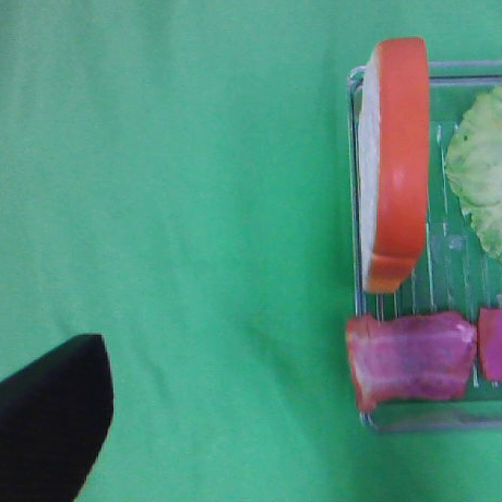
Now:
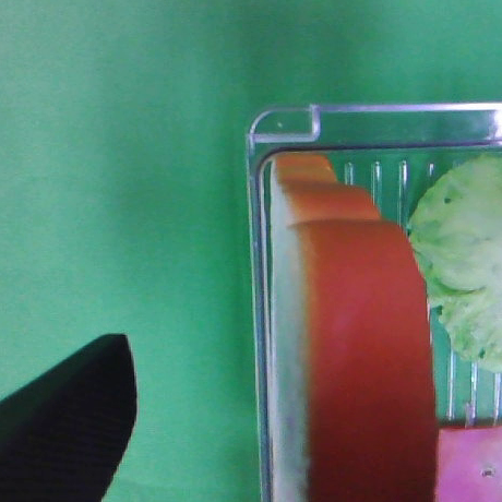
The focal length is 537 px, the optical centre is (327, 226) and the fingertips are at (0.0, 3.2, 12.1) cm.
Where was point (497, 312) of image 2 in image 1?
out of view
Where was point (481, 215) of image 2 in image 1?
[487, 146]
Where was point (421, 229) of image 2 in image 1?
[452, 164]
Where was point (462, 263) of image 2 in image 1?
[481, 184]
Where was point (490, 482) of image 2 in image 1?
out of view
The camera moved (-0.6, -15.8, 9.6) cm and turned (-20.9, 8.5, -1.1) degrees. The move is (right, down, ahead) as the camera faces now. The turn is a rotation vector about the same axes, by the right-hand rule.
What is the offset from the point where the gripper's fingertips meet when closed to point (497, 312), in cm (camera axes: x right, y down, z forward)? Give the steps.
In image 1: out of view, so can't triangulate
Estimated depth ~ 22.4 cm
Right of the camera = (x - centre x) * depth / focal length = (497 - 327) * 22.4 / 537 = 7.1 cm
Down from the camera = (y - centre y) * depth / focal length = (312 - 226) * 22.4 / 537 = 3.6 cm
Offset = (right, down, depth) - fingertips = (7.1, 3.6, 22.4) - (0.0, 3.2, 12.1) = (7.1, 0.4, 10.3) cm
Would the fingertips close on that exact spot? no
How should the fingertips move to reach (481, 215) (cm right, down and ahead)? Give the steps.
In image 1: (487, 146)
Lens distortion: small
With the camera's turn undone = (487, 146) rotated by (20.9, -8.5, 1.1) degrees = (421, -67)
Shift in y = -67 - 215 = -282 px
Pixels from centre = -67 - 226 = -293 px
Depth = (focal length * move down - pixels from centre * move ahead) / shift = (537 * (-15.8) - (-293) * 9.6) / (-282) = (-8484.6 - (-2812.8)) / (-282) = -5671.8 / (-282) = 20.1 cm
Right of the camera = (x - centre x) * depth / focal length = (481 - 327) * 20.1 / 537 = 5.8 cm
Down from the camera = (y - centre y) * depth / focal length = (215 - 226) * 20.1 / 537 = -0.4 cm
Offset = (right, down, depth) - fingertips = (5.8, -0.4, 20.1) - (0.0, 3.2, 12.1) = (5.8, -3.6, 8.0) cm
Would the fingertips close on that exact spot? no
